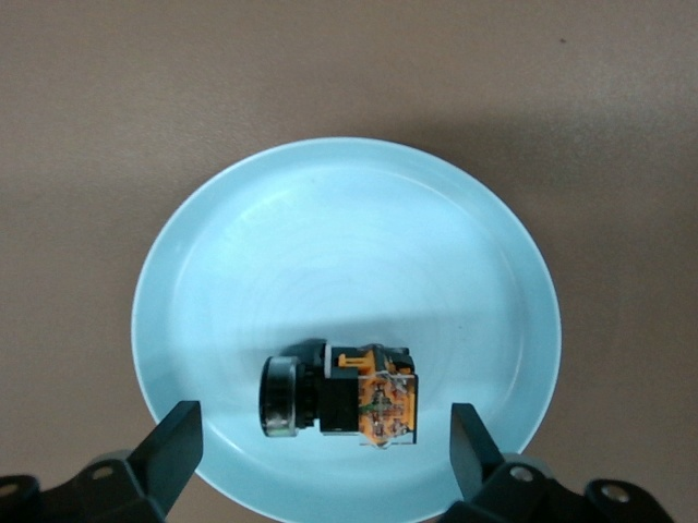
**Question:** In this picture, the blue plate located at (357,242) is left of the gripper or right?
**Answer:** right

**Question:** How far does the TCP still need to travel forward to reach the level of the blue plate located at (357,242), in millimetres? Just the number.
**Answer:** 29

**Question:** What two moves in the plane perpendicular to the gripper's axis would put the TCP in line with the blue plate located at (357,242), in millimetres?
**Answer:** right by 12 / up by 70

